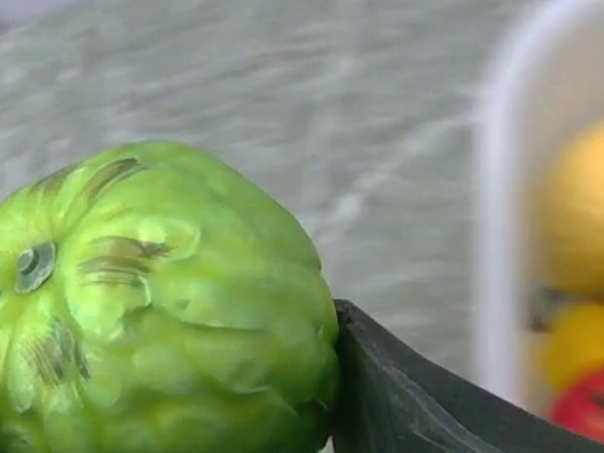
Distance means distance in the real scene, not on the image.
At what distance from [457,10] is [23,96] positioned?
14.45 inches

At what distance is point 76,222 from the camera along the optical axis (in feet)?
0.376

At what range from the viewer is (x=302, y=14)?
0.568m

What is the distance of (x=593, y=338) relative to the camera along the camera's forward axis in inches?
12.72

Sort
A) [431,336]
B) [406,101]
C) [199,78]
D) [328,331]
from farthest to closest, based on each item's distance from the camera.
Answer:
[199,78], [406,101], [431,336], [328,331]

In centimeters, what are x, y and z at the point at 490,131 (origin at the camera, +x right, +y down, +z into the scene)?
(7.5, -3.9, 31.0)

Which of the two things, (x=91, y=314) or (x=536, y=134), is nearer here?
(x=91, y=314)

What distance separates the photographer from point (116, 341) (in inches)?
3.96

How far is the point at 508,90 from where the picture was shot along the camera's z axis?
1.031 ft

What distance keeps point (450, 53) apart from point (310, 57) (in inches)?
3.93

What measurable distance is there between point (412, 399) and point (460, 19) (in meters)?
0.470

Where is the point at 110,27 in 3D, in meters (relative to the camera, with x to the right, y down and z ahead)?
(-0.172, -0.179, 0.623)

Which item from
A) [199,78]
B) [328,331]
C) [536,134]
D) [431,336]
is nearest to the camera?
[328,331]

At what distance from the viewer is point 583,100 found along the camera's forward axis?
0.348m

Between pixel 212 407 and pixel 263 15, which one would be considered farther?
pixel 263 15

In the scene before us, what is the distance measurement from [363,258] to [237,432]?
1.165 feet

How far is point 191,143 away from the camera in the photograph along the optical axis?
53.7cm

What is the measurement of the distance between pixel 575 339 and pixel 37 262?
273mm

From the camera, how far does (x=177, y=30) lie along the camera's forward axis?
1.958 ft

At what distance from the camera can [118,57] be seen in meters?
0.602

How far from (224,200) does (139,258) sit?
0.064 ft

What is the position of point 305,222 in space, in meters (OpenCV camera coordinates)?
(0.000, -0.003, 0.480)

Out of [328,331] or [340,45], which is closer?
[328,331]
